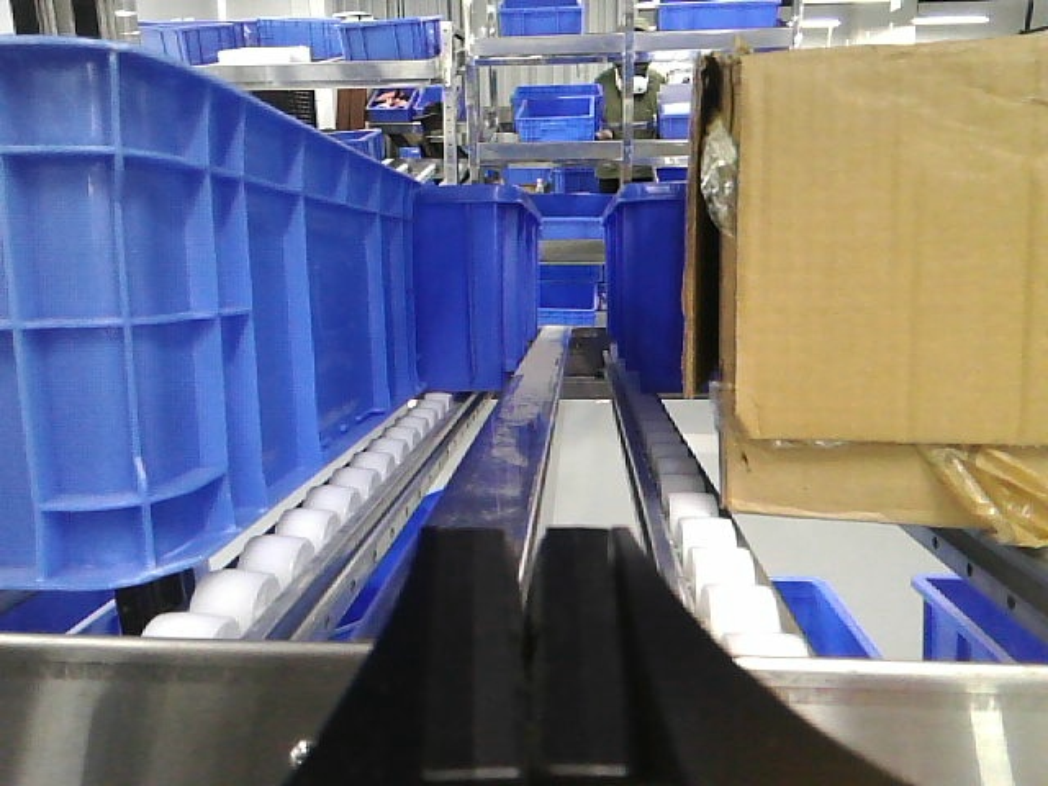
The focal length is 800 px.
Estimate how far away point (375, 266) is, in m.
0.50
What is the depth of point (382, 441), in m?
0.49
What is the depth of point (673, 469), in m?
0.43
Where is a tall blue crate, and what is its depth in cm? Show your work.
Pixel: (197, 295)
Edge pixels: (210, 77), (210, 555)
Size in pixels = 555 − 77 = 478 px
Physical size ≈ 15.9 cm
Depth = focal length × physical size ÷ size in pixels = 800 × 15.9 ÷ 478 = 26.6 cm
